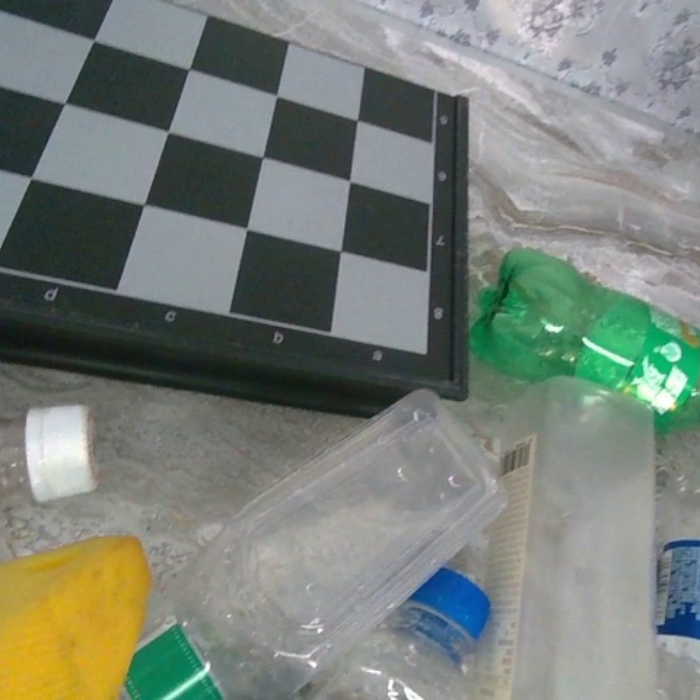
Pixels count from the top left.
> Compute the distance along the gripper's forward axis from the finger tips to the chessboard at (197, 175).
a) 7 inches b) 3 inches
a) 7 inches
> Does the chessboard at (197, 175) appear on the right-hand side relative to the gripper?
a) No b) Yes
a) No
